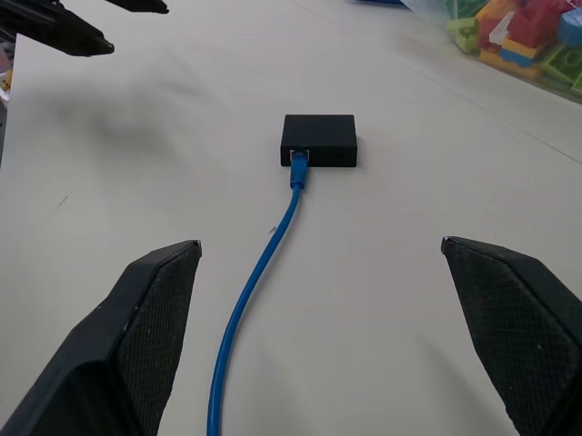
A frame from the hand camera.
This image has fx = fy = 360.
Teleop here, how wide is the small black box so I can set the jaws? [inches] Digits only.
2.1
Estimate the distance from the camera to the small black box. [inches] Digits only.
10.3
